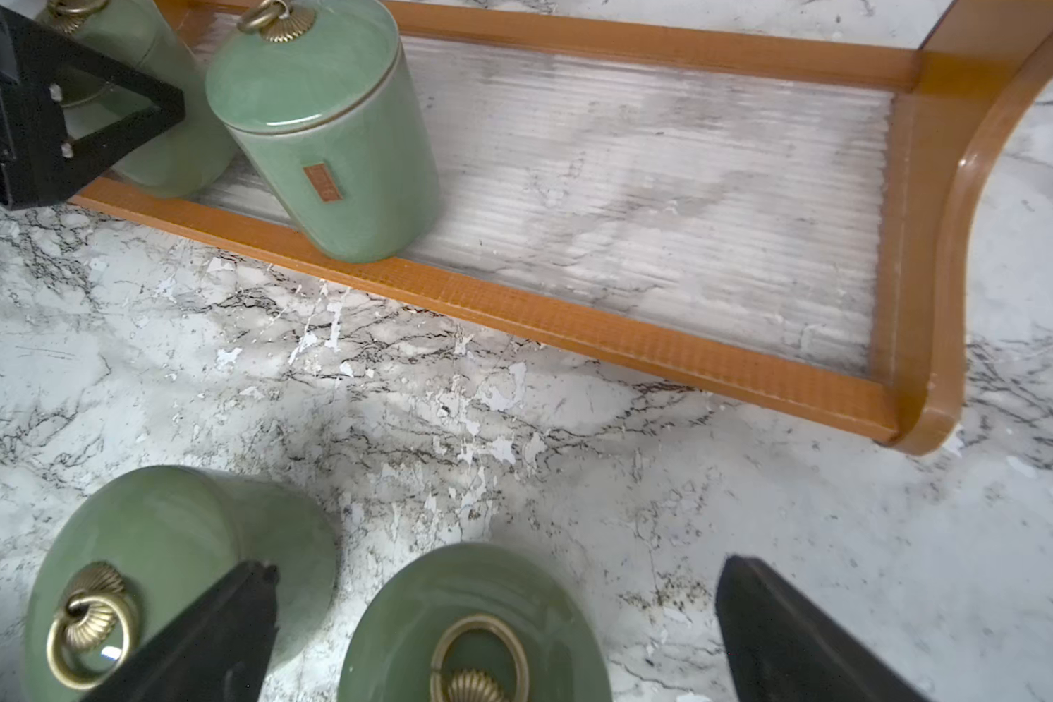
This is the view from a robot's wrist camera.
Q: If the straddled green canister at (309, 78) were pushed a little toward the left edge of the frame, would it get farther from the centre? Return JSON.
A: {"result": "yes"}
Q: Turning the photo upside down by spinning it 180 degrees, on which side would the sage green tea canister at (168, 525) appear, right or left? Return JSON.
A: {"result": "right"}
